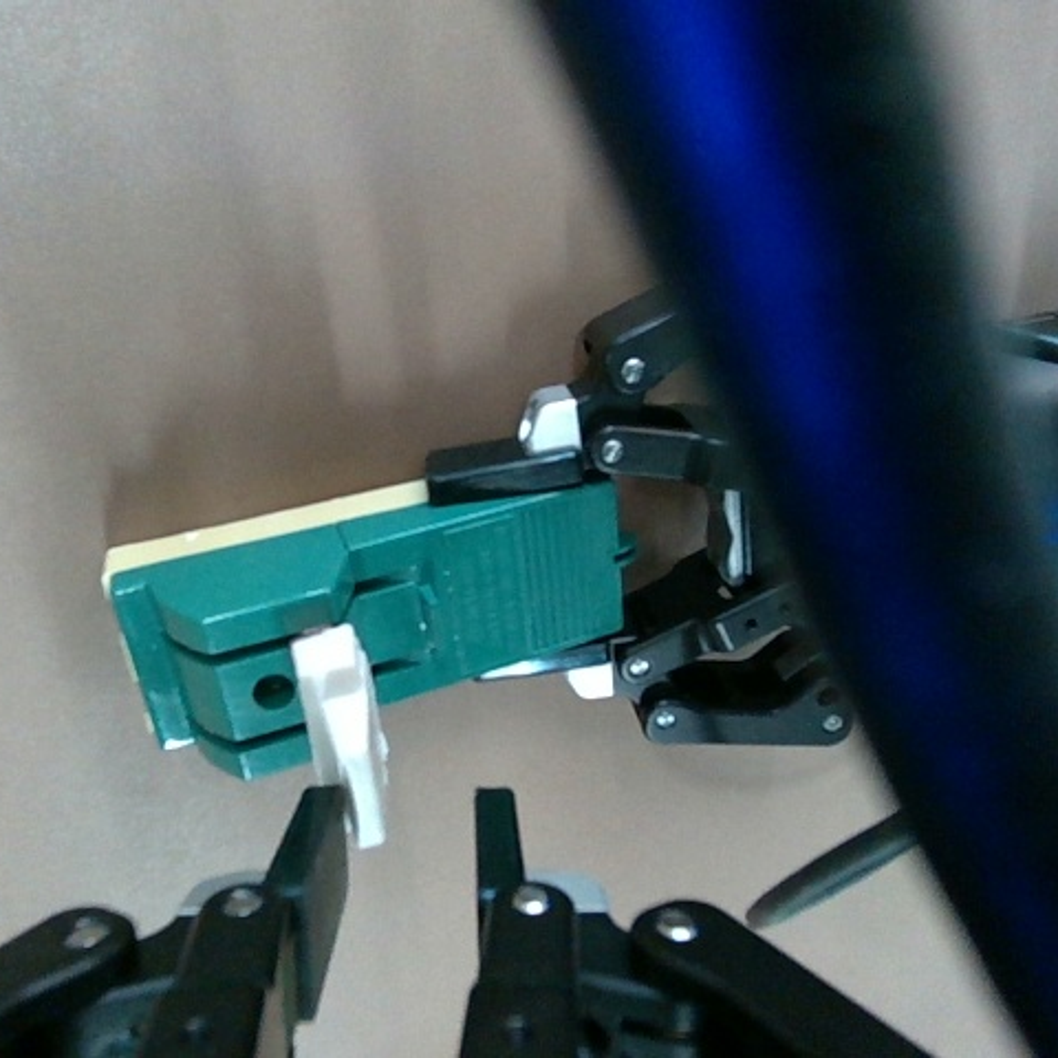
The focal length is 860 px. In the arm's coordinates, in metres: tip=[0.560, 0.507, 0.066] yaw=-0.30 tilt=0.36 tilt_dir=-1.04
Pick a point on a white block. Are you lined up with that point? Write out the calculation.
White block: pixel (344, 739)
Where the gripper would land: (404, 827)
Error right in the image ≈ -0.009 m
Error up in the image ≈ 0.019 m
Image right, in the arm's axes = (cos(yaw), sin(yaw)) = (cos(-0.30), sin(-0.30)) = (0.955, -0.296)
Image up, in the arm's axes = (-sin(yaw), cos(yaw)) = (0.296, 0.955)
Move = error right × image right + error up × image up = -0.009 × (0.955, -0.296) + 0.019 × (0.296, 0.955) = (-0.003, 0.021) m
Goal = tip + move = (0.560, 0.507) + (-0.003, 0.021) = (0.557, 0.528) m
Distance to move = √((-0.003)² + 0.021²) = 0.021 m
Lined up (within 0.02 m)? 0.021 ≥ 0.02, so no
